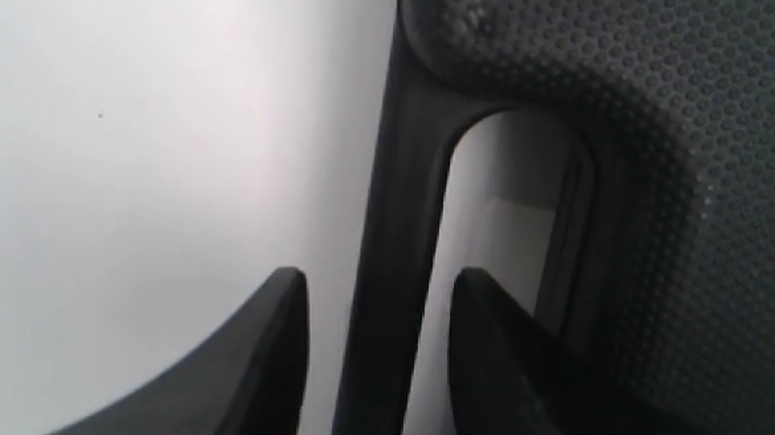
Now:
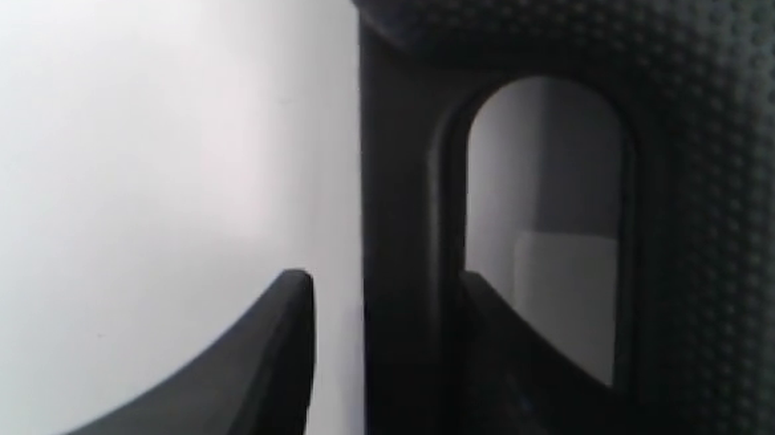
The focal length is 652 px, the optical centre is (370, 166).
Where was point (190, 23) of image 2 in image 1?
out of view
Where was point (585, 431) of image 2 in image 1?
on the gripper
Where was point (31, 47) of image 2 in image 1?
out of view
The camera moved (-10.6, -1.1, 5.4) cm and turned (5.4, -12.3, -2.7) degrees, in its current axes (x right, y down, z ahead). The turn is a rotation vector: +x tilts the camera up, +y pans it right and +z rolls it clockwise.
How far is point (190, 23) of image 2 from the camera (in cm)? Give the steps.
Same point in image 1: out of view, so can't triangulate
Depth by eye ≈ 15.0 cm
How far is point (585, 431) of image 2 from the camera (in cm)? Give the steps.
Same point in image 1: it moves with the camera, so can't triangulate
Depth by eye ≈ 6.6 cm
